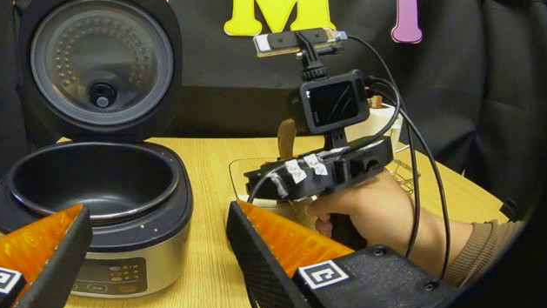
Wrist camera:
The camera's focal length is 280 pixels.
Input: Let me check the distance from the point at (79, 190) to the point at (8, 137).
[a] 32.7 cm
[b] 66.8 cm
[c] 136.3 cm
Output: [b] 66.8 cm
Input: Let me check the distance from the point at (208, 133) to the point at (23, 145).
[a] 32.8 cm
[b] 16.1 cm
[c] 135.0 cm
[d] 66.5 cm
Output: [d] 66.5 cm
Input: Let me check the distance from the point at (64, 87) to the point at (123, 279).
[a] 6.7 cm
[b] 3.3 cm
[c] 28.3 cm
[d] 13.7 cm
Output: [c] 28.3 cm
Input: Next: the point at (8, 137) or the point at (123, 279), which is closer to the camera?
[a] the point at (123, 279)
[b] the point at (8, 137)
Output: [a] the point at (123, 279)
